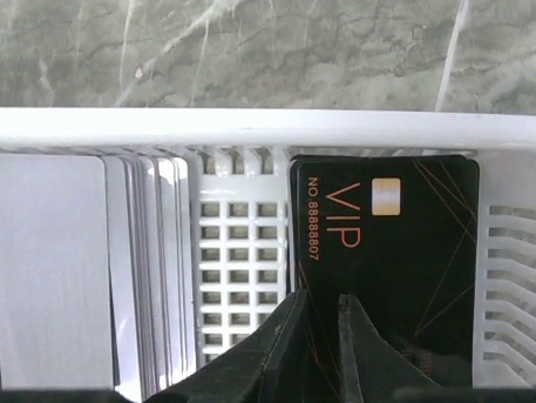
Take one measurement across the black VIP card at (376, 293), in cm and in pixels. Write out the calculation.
Actual span ≈ 4.7 cm
Edge pixels: (307, 294), (473, 293)
Apparent span = √((473 - 307)² + (294 - 293)²) = 166 px
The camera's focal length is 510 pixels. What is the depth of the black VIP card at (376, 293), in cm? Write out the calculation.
Depth = focal length · actual span / apparent span = 510 · 4.7 / 166 = 14.4 cm
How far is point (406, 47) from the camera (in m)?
0.168
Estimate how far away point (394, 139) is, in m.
0.131
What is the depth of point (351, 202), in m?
0.137
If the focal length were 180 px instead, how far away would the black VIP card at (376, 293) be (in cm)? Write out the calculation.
Depth = focal length · actual span / apparent span = 180 · 4.7 / 166 = 5.1 cm
